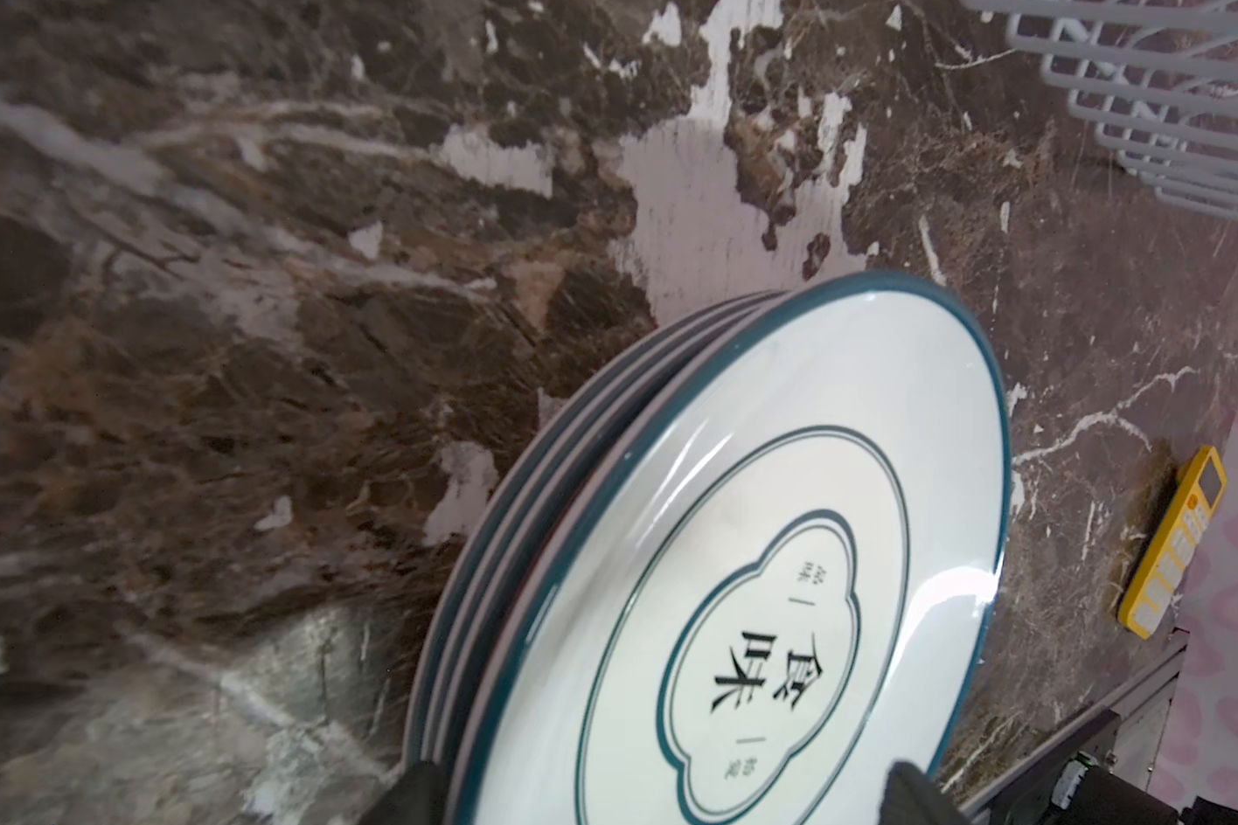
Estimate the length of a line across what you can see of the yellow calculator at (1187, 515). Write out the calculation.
Actual span ~ 14.2 cm
Edges: (1133, 631), (1217, 452)
Span in pixels = sqrt((1217 - 1133)**2 + (631 - 452)**2) = 198 px
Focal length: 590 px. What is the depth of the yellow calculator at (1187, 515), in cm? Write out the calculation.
Depth = focal length * actual span / span in pixels = 590 * 14.2 / 198 = 42.3 cm
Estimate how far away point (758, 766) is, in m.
0.17
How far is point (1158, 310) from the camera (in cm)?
35.9
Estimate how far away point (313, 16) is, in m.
0.10
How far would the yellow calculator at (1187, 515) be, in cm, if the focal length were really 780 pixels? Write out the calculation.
Depth = focal length * actual span / span in pixels = 780 * 14.2 / 198 = 55.9 cm
